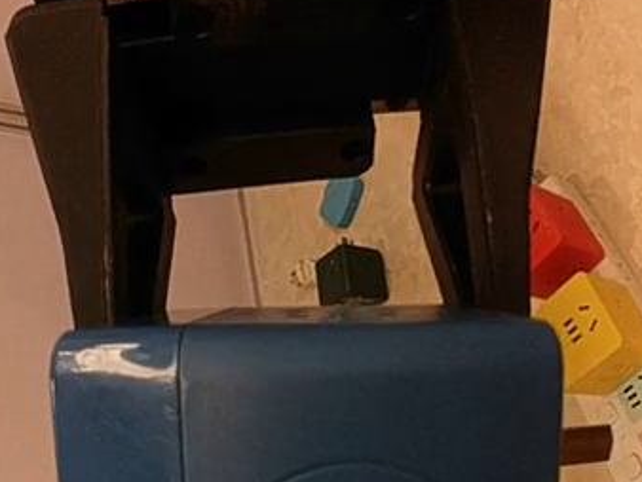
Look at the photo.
Input: Give me the depth of point (283, 10).
(A) 10 inches (B) 5 inches (C) 2 inches
Output: B
Input: I'm wondering how far point (382, 120) is from point (445, 458).
(A) 28 inches (B) 42 inches
Output: A
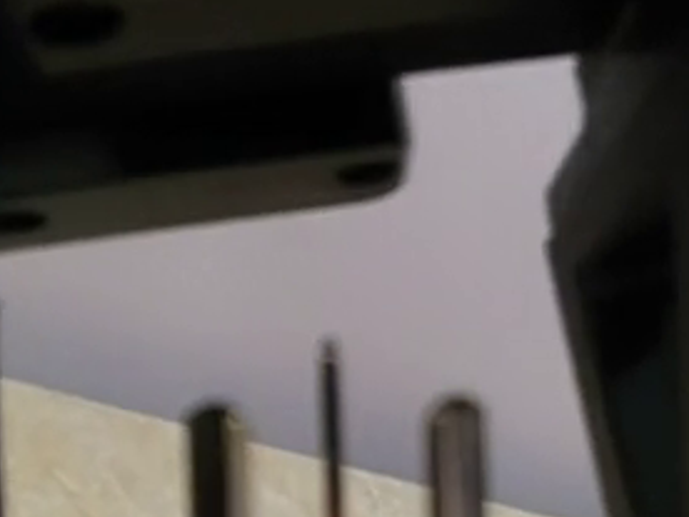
Input: Give me the depth of point (46, 228).
(A) 5 inches (B) 9 inches
Output: A
Input: I'm wondering how far point (46, 228) is from point (143, 343).
(A) 60 inches (B) 26 inches (C) 39 inches
Output: B
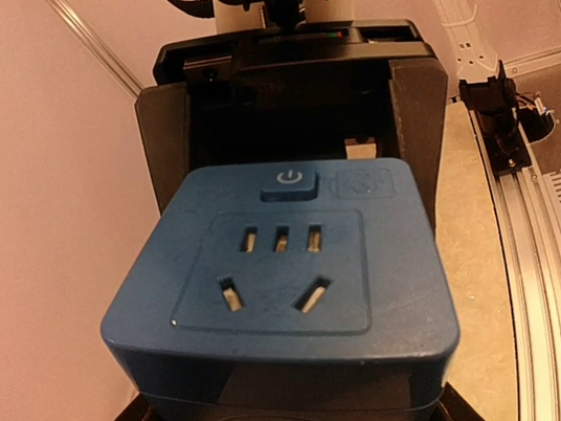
Input: Give me the depth of point (270, 171).
(A) 3 inches (B) 2 inches
Output: A
Input: I'm wondering how far point (555, 367) is from point (77, 413).
(A) 18 inches (B) 32 inches
Output: B
